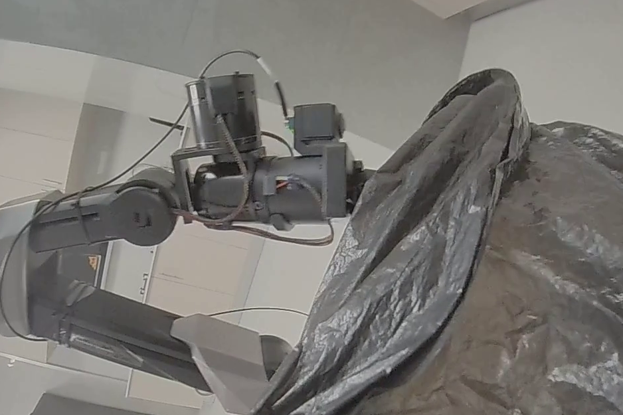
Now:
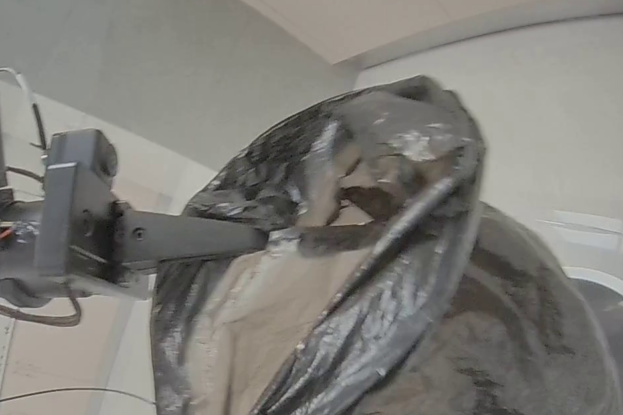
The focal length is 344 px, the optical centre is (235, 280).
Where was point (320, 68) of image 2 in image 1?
[433, 22]
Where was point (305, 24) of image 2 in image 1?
out of view
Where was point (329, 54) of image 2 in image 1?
[440, 10]
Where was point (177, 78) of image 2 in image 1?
[302, 47]
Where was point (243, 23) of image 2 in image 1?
out of view
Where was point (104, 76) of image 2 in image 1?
[237, 52]
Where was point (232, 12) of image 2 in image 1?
out of view
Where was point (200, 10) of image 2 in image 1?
out of view
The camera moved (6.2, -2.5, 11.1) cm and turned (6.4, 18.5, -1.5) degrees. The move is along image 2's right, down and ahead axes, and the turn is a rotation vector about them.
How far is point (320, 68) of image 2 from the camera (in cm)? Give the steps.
Match in image 1: (433, 22)
Lens distortion: too large to triangulate
Estimated depth ≈ 90.7 cm
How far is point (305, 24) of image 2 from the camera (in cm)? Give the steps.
Match in image 1: out of view, so can't triangulate
Estimated depth ≈ 77.9 cm
